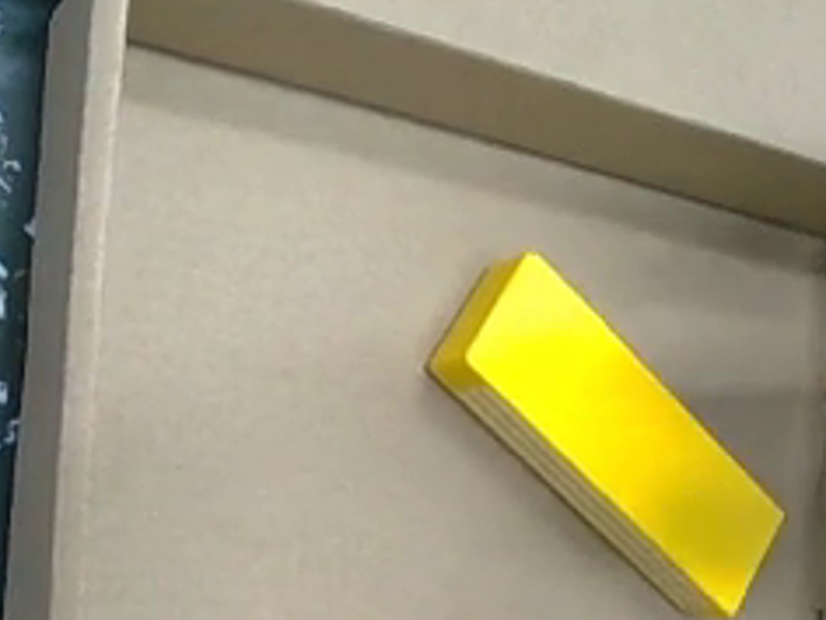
gripper aperture needed for the yellow block at (530, 355)? [cm] 3.1 cm.
